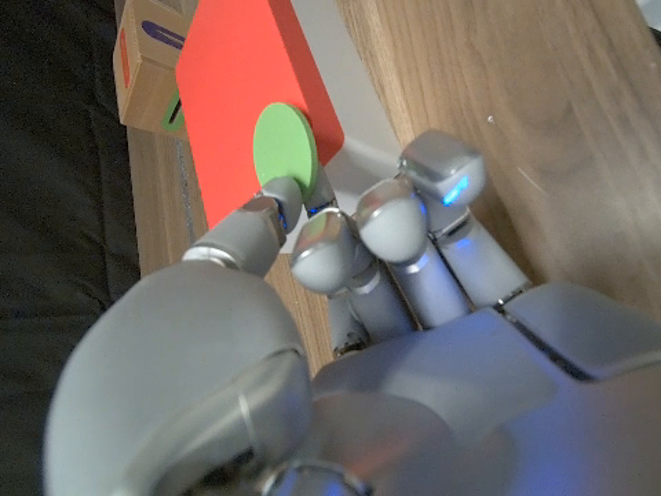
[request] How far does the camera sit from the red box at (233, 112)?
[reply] Estimated at 19.2 centimeters.
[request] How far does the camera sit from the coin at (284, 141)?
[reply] Estimated at 12.6 centimeters.
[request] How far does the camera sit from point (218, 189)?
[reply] Estimated at 20.7 centimeters.
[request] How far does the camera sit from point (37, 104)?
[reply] Estimated at 61.2 centimeters.
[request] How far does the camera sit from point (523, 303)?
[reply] Estimated at 7.3 centimeters.
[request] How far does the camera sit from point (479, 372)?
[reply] Estimated at 6.1 centimeters.
